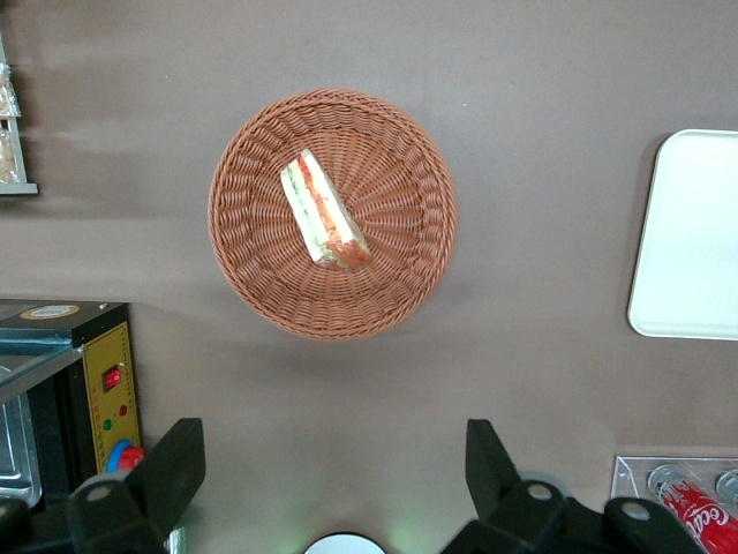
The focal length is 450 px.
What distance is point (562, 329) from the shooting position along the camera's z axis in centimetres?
60.6

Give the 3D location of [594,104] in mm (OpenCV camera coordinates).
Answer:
(271, -217, 542)

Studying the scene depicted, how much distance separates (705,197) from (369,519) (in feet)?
2.11

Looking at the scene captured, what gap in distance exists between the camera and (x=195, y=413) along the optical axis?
646mm

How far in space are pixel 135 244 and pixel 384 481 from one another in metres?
0.49

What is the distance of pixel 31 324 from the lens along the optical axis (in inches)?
20.05

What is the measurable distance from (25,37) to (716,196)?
0.87 metres

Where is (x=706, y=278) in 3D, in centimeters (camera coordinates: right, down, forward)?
(44.0, -0.6, 58.5)

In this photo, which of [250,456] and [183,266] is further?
[250,456]

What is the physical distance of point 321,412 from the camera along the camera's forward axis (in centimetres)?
64.1

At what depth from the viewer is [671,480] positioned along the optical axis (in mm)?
635

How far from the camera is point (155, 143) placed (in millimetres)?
563

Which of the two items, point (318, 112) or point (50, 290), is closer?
point (318, 112)

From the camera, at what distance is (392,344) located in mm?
615

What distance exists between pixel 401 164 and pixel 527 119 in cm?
16.3

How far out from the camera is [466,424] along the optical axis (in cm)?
64.0

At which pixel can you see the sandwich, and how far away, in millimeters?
(324,214), 479 millimeters

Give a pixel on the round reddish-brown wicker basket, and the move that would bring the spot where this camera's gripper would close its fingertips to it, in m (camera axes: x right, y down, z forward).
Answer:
(248, 248), offset (-0.147, -0.096, 0.412)

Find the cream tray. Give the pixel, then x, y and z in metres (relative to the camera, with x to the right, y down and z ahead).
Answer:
[692, 238], at (0.413, -0.058, 0.573)

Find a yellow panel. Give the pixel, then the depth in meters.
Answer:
(104, 394), 0.559 meters

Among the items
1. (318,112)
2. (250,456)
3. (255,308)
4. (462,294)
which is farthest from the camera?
(250,456)
